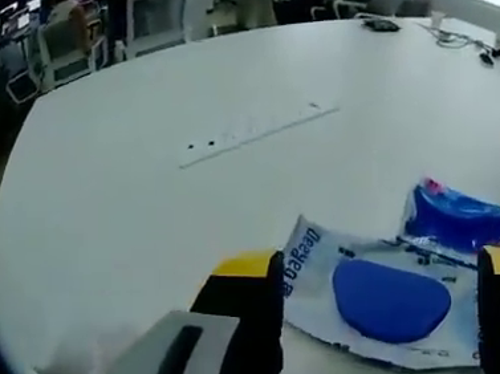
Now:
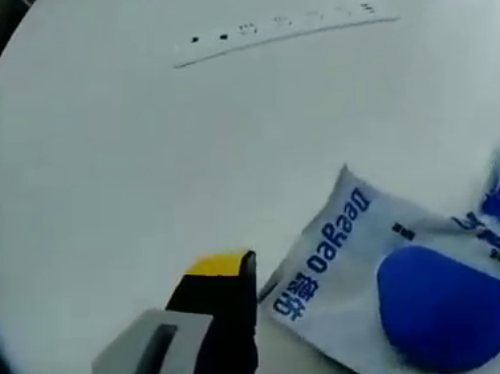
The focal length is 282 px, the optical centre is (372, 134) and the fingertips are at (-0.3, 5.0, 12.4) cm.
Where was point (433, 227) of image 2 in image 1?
[367, 247]
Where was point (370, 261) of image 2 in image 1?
[326, 271]
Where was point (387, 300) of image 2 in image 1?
[342, 295]
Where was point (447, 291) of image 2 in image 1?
[387, 287]
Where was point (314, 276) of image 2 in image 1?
[289, 281]
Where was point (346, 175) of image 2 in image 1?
[302, 220]
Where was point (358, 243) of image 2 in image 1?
[316, 260]
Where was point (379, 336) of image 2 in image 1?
[338, 317]
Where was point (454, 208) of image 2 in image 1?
[383, 233]
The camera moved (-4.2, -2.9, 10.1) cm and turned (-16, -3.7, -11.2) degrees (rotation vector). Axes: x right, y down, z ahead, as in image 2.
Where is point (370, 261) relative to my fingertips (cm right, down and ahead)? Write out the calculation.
In image 1: (326, 271)
Lens distortion: too large to triangulate
Depth ≈ 15.6 cm
Right of the camera ≈ -0.1 cm
Down from the camera ≈ 7.6 cm
From the fingertips = (right, down, depth) − fingertips = (-0.1, 7.6, 15.6) − (-0.3, 5.0, 12.4) = (0.2, 2.6, 3.2) cm
Between the fingers? no
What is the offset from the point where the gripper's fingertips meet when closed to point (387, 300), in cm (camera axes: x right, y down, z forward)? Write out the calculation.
In image 1: (342, 295)
Lens distortion: large, but it has little effect on this depth
Without the rotation = (342, 295) rotated by (16, 3.7, 11.2) degrees = (342, 197)
Shift in y = 197 − 300 = -103 px
Pixels from centre = 197 − 134 = 63 px
Depth = (focal length × move down − pixels from centre × move ahead) / shift = (282 × (-2.9) − 63 × 10.1) / (-103) = (-817.8 − 636.3) / (-103) = -1454.1 / (-103) = 14.1 cm
Right of the camera ≈ 0.9 cm
Down from the camera ≈ 9.5 cm
From the fingertips = (right, down, depth) − fingertips = (0.9, 9.5, 14.1) − (-0.3, 5.0, 12.4) = (1.2, 4.5, 1.7) cm
Between the fingers? no
